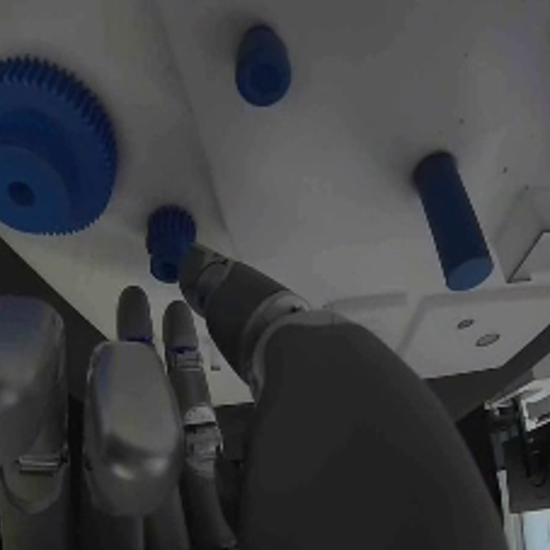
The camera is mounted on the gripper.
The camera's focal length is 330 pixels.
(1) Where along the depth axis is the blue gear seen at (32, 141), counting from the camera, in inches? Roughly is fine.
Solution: Approximately 3 in
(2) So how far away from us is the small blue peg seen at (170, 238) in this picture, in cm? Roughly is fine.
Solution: Approximately 13 cm
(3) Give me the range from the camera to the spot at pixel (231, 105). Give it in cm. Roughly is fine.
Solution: Approximately 9 cm
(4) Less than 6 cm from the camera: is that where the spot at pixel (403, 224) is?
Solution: No
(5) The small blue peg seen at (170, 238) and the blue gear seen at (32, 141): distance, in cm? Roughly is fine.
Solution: Approximately 6 cm
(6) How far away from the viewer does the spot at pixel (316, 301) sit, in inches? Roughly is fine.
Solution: Approximately 8 in
